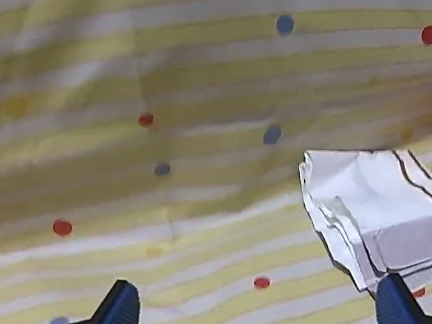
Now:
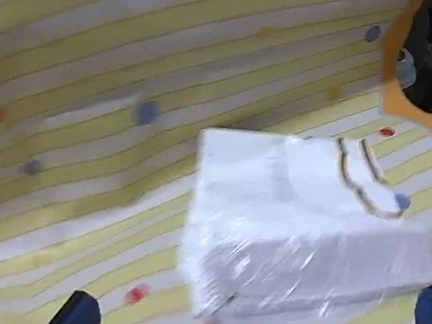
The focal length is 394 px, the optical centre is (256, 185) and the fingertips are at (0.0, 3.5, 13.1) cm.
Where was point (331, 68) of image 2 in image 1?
[409, 114]
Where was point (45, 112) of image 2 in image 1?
[190, 122]
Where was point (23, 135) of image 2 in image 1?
[166, 139]
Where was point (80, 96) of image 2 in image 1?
[223, 114]
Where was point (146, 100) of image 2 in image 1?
[274, 125]
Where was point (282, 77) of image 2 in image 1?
[375, 117]
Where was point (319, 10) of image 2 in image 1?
[412, 68]
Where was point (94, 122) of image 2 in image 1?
[227, 137]
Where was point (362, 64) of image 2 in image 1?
[431, 112]
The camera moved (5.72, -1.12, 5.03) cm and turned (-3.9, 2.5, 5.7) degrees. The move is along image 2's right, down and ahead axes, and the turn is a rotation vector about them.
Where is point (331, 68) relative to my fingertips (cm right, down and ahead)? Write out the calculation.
Match in image 1: (409, 114)
Lens distortion: too large to triangulate
Depth ≈ 26.6 cm
Right of the camera ≈ 5.3 cm
Down from the camera ≈ -8.2 cm
Offset = (right, down, depth) − fingertips = (5.3, -8.2, 26.6) − (0.0, 3.5, 13.1) = (5.3, -11.7, 13.5) cm
Would closing now pinch that exact spot? no
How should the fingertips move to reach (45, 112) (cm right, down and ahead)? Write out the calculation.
Match in image 1: (190, 122)
Lens distortion: too large to triangulate
Depth ≈ 18.7 cm
Right of the camera ≈ -11.3 cm
Down from the camera ≈ -3.9 cm
Offset = (right, down, depth) − fingertips = (-11.3, -3.9, 18.7) − (0.0, 3.5, 13.1) = (-11.3, -7.4, 5.6) cm
Would closing now pinch that exact spot? no
